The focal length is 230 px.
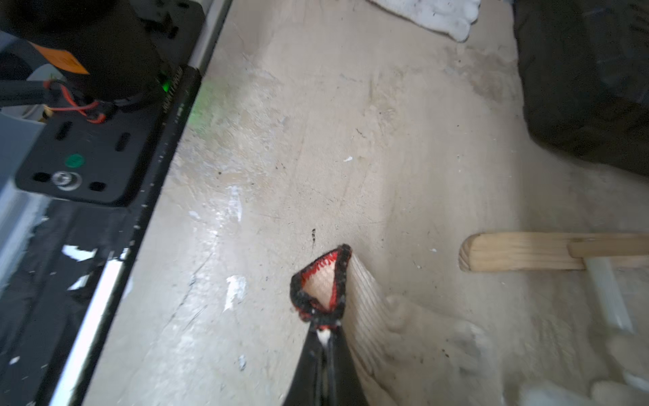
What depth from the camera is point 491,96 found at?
10.21 inches

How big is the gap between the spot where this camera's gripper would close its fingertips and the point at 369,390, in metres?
0.083

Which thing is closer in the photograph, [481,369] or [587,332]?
[481,369]

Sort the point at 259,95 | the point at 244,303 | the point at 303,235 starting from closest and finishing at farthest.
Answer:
the point at 244,303, the point at 303,235, the point at 259,95

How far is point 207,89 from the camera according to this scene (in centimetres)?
20.9

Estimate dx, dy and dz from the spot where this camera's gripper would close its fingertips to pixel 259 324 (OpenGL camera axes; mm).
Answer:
(-45, -28, -61)

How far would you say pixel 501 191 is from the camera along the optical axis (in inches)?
8.70

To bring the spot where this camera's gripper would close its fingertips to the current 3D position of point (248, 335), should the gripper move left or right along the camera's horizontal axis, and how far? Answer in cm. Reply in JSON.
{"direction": "left", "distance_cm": 5.1}

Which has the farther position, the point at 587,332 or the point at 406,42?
the point at 406,42

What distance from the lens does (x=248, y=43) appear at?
23.2 cm

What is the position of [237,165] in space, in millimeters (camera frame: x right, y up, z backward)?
(-72, 29, -190)

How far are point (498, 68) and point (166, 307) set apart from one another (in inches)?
15.92

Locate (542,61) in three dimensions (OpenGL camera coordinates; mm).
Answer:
(233, 140, -242)

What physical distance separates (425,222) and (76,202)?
268 mm

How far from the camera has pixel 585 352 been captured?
0.184 m

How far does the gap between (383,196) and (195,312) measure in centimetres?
16.5

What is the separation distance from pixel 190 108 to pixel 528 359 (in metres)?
0.339

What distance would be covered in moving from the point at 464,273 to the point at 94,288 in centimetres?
27.2

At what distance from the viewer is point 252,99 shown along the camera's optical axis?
213mm

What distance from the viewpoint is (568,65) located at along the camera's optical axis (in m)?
0.212

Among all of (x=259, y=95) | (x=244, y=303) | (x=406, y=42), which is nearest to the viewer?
(x=244, y=303)

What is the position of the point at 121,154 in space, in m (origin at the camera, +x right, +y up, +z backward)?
(-0.150, 0.033, -0.168)

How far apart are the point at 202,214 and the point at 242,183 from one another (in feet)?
0.122

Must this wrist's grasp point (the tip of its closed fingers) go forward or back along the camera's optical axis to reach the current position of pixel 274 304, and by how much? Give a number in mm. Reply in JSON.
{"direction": "forward", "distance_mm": 67}

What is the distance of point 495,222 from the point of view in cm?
21.0

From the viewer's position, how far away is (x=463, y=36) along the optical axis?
280 millimetres

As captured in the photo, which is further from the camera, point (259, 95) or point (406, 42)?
point (406, 42)
